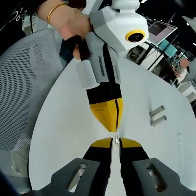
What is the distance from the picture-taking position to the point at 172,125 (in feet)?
0.949

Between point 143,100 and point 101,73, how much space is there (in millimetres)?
302

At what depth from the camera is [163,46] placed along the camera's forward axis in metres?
1.117

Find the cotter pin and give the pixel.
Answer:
(117, 138)

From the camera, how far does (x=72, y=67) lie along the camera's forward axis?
0.316 meters

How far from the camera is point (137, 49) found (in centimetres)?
208.3

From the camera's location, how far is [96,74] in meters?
0.087

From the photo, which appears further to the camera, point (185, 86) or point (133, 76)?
point (185, 86)

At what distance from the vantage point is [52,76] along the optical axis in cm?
26.0

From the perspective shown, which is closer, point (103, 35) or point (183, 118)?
point (103, 35)

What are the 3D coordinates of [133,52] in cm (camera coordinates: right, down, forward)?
(104.0, -141.1, 218.3)

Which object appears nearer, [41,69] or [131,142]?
[131,142]

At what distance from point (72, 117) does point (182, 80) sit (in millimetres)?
2658

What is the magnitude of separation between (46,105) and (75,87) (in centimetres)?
10.6

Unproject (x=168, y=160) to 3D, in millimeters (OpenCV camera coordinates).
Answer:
(264, 253, 180)

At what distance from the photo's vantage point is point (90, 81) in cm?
8.5

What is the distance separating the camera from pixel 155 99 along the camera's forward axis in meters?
0.352

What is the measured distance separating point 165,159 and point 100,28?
40.8cm
